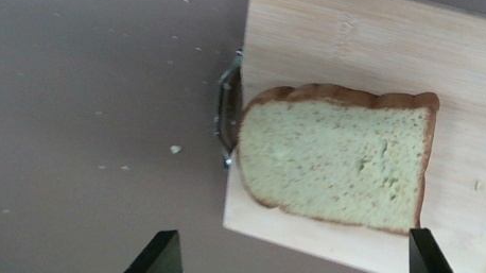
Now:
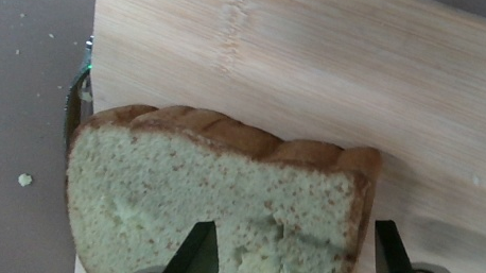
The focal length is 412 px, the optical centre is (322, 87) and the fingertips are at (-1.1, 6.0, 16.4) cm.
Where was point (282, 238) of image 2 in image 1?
[386, 150]
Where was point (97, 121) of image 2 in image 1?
[262, 100]
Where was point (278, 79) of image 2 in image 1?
[373, 60]
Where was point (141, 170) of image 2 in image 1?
[294, 125]
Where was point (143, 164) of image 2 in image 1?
[296, 121]
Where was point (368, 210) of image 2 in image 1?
[434, 127]
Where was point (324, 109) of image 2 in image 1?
[402, 75]
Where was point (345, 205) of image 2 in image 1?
[423, 125]
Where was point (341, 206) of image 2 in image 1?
[421, 126]
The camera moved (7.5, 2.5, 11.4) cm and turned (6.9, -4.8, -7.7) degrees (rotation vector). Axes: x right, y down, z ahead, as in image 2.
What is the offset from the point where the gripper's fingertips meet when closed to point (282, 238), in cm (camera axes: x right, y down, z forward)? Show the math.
In image 1: (386, 150)
Lens distortion: small
With the camera's turn undone = (386, 150) rotated by (-6.9, 4.8, 7.7) degrees = (411, 214)
Parallax in x = 411 - 282 = 129 px
Pixels from centre = 411 - 322 = 89 px
Depth = (focal length * move right - pixels from centre * move ahead) / parallax = (412 * 7.5 - 89 * 11.4) / 129 = (3090 - 1014.6) / 129 = 2075.4 / 129 = 16.1 cm
Right of the camera = (x - centre x) * depth / focal length = (282 - 322) * 16.1 / 412 = -1.6 cm
Down from the camera = (y - centre y) * depth / focal length = (238 - 87) * 16.1 / 412 = 5.9 cm
From the fingertips = (right, down, depth) - fingertips = (-1.6, 5.9, 16.1) - (-1.1, 6.0, 16.4) = (-0.5, -0.1, -0.3) cm
Would the fingertips close on that exact spot? yes
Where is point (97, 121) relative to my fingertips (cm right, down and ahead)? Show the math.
In image 1: (262, 100)
Lens distortion: small
With the camera's turn undone = (262, 100) rotated by (-6.9, 4.8, 7.7) degrees = (292, 144)
Parallax in x = 292 - 97 = 195 px
Pixels from centre = 292 - 322 = -30 px
Depth = (focal length * move right - pixels from centre * move ahead) / parallax = (412 * 7.5 - (-30) * 11.4) / 195 = (3090 - (-342)) / 195 = 3432 / 195 = 17.6 cm
Right of the camera = (x - centre x) * depth / focal length = (97 - 322) * 17.6 / 412 = -9.6 cm
Down from the camera = (y - centre y) * depth / focal length = (121 - 87) * 17.6 / 412 = 1.5 cm
From the fingertips = (right, down, depth) - fingertips = (-9.6, 1.5, 17.6) - (-1.1, 6.0, 16.4) = (-8.5, -4.5, 1.2) cm
Would the fingertips close on that exact spot? no
